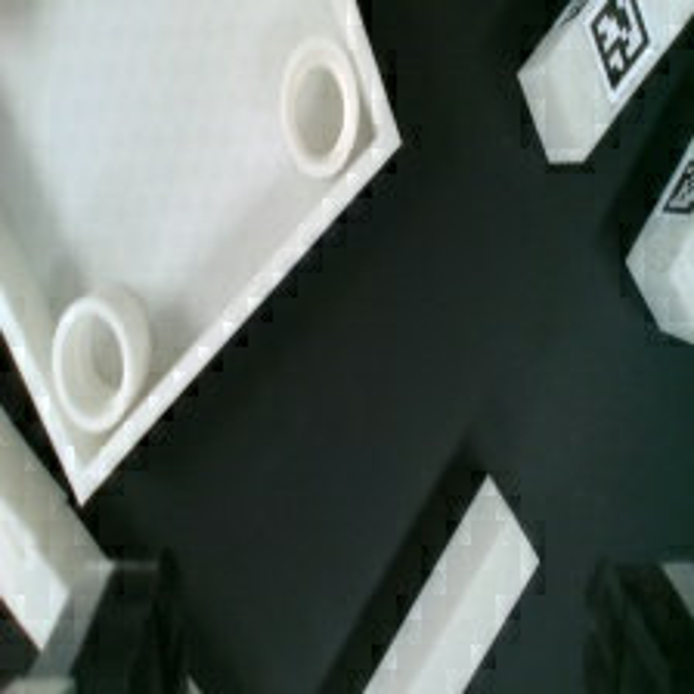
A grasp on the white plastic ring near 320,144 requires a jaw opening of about 31 millimeters.
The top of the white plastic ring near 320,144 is 30 millimeters above the table.
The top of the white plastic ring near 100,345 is 27 millimeters above the table.
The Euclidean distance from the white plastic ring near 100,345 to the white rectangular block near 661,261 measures 263 millimeters.
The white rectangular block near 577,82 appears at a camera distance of 212 millimeters.
